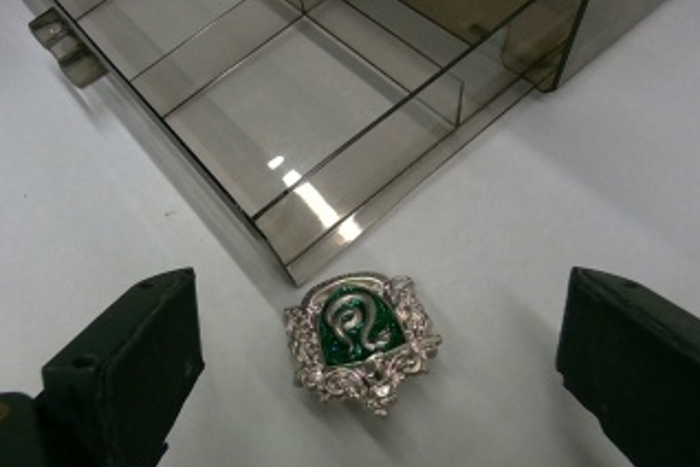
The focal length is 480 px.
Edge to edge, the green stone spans 0.7 inches.
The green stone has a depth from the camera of 4.2 inches.
